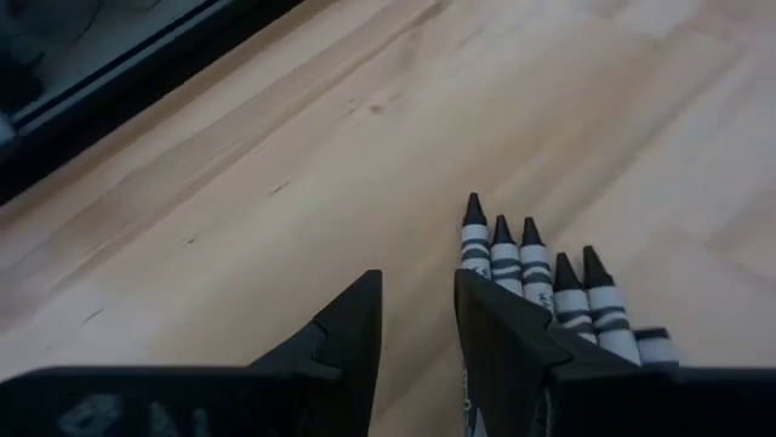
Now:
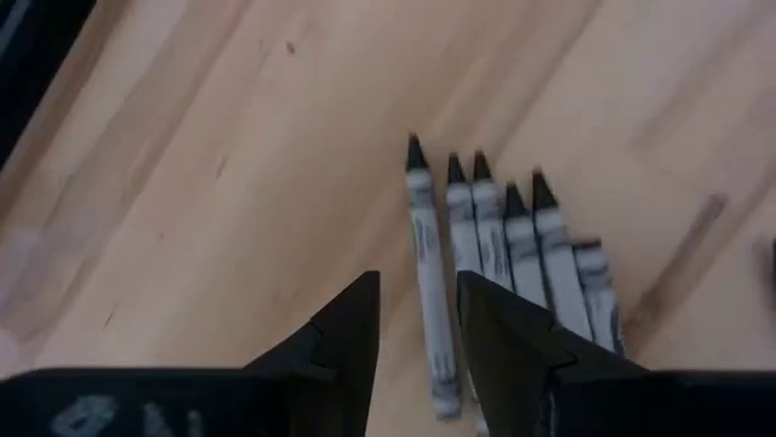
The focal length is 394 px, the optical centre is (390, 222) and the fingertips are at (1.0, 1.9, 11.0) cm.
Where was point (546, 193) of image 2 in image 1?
[599, 268]
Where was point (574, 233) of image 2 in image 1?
[635, 322]
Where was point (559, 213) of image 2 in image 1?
[616, 292]
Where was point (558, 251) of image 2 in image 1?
[616, 333]
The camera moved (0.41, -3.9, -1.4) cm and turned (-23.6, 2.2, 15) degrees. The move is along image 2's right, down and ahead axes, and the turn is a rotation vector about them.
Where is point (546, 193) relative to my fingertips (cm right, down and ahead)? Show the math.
Same point in image 1: (599, 268)
Lens distortion: small
Without the rotation = (599, 268) rotated by (23.6, -2.2, -15) degrees = (576, 47)
Disparity in y = 47 - 193 = -146 px
Pixels from centre = 47 - 222 = -175 px
Depth = (focal length * move down - pixels from centre * move ahead) / disparity = (394 * (-3.9) - (-175) * (-1.4)) / (-146) = (-1536.6 - 245) / (-146) = -1781.6 / (-146) = 12.2 cm
Right of the camera = (x - centre x) * depth / focal length = (546 - 390) * 12.2 / 394 = 4.8 cm
Down from the camera = (y - centre y) * depth / focal length = (193 - 222) * 12.2 / 394 = -0.9 cm
Offset = (right, down, depth) - fingertips = (4.8, -0.9, 12.2) - (1.0, 1.9, 11.0) = (3.8, -2.8, 1.2) cm
Between the fingers? no
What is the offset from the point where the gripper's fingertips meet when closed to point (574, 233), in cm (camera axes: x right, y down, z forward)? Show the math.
Same point in image 1: (635, 322)
Lens distortion: small
Without the rotation = (635, 322) rotated by (23.6, -2.2, -15) degrees = (614, 94)
Disparity in y = 94 - 233 = -139 px
Pixels from centre = 94 - 222 = -128 px
Depth = (focal length * move down - pixels from centre * move ahead) / disparity = (394 * (-3.9) - (-128) * (-1.4)) / (-139) = (-1536.6 - 179.2) / (-139) = -1715.8 / (-139) = 12.3 cm
Right of the camera = (x - centre x) * depth / focal length = (574 - 390) * 12.3 / 394 = 5.7 cm
Down from the camera = (y - centre y) * depth / focal length = (233 - 222) * 12.3 / 394 = 0.3 cm
Offset = (right, down, depth) - fingertips = (5.7, 0.3, 12.3) - (1.0, 1.9, 11.0) = (4.7, -1.6, 1.3) cm
Between the fingers? no
